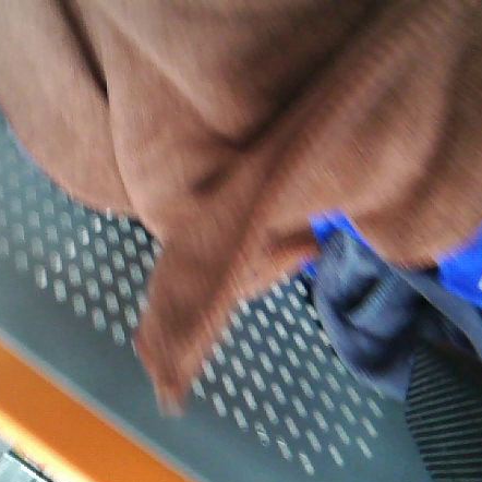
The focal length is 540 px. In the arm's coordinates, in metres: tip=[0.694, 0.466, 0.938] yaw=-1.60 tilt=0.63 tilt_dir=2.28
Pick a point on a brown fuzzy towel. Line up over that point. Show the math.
Brown fuzzy towel: at (267, 121)
Going straight down, the gripper lands at: (318, 186)
Error right in the picture: about -0.021 m
Error up in the picture: about 0.016 m
Picture right, in the arm's axes = (cos(yaw), sin(yaw)) = (cos(-1.60), sin(-1.60)) = (-0.029, -1.000)
Picture up, in the arm's axes = (-sin(yaw), cos(yaw)) = (1.000, -0.029)
Move = error right * picture right + error up * picture up = -0.021 * (-0.029, -1.000) + 0.016 * (1.000, -0.029) = (0.017, 0.021) m
Goal = tip + move = (0.694, 0.466) + (0.017, 0.021) = (0.711, 0.487) m
Length of the move = sqrt(0.017^2 + 0.021^2) = 0.027 m
Lined up before moving (within 0.02 m)? 0.027 >= 0.02, so no
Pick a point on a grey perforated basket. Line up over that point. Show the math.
Grey perforated basket: at (17, 218)
Going straight down, the gripper lands at: (318, 186)
Error right in the picture: about -0.130 m
Error up in the picture: about -0.063 m
Picture right, in the arm's axes = (cos(yaw), sin(yaw)) = (cos(-1.60), sin(-1.60)) = (-0.029, -1.000)
Picture up, in the arm's axes = (-sin(yaw), cos(yaw)) = (1.000, -0.029)
Move = error right * picture right + error up * picture up = -0.130 * (-0.029, -1.000) + (-0.063) * (1.000, -0.029) = (-0.059, 0.132) m
Goal = tip + move = (0.694, 0.466) + (-0.059, 0.132) = (0.635, 0.598) m
Length of the move = sqrt((-0.059)^2 + 0.132^2) = 0.145 m
Lined up before moving (within 0.02 m)? 0.145 >= 0.02, so no
